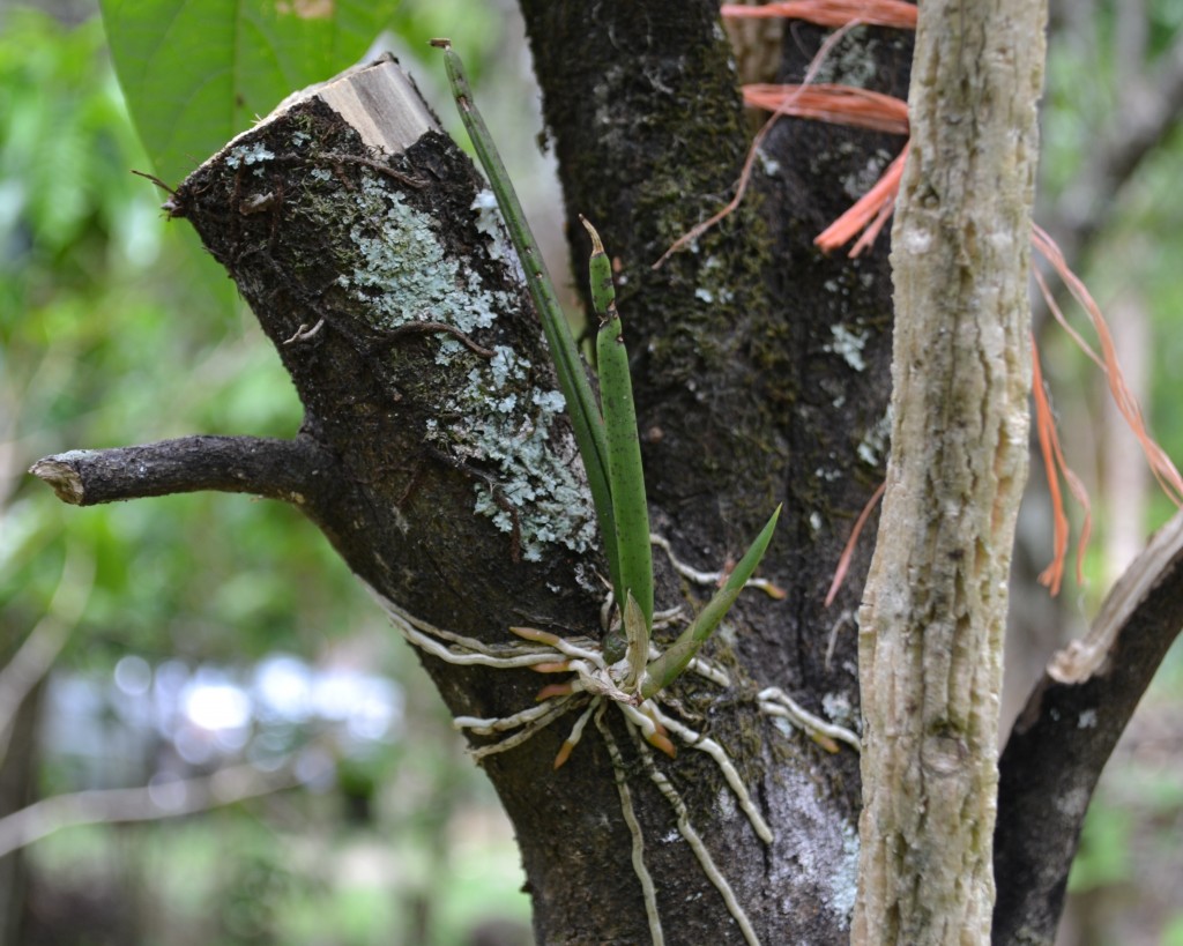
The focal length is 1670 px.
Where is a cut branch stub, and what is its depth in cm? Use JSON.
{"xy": [402, 345], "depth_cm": 46.5}
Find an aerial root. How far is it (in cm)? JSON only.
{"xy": [723, 767], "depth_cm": 48.4}
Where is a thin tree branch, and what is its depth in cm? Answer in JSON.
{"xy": [187, 468], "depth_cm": 45.1}
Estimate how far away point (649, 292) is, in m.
0.543
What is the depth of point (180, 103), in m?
0.575
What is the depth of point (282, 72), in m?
0.570
